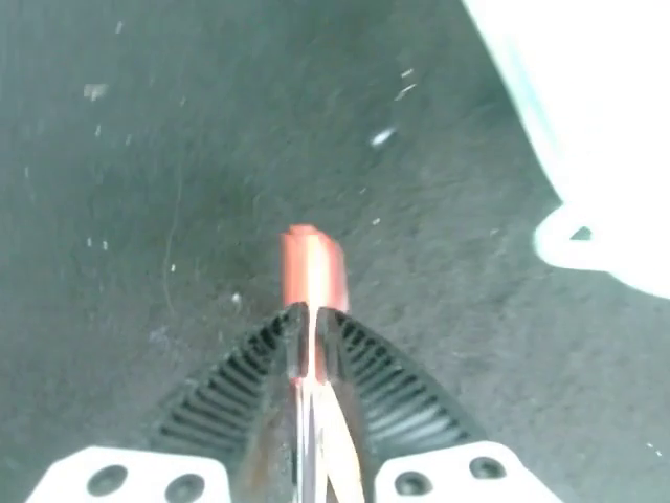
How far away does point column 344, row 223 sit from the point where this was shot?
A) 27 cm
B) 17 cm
B
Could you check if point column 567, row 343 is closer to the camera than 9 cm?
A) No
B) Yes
A
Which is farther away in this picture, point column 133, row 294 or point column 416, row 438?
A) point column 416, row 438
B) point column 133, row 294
B
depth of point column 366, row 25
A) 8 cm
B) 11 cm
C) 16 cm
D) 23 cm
C
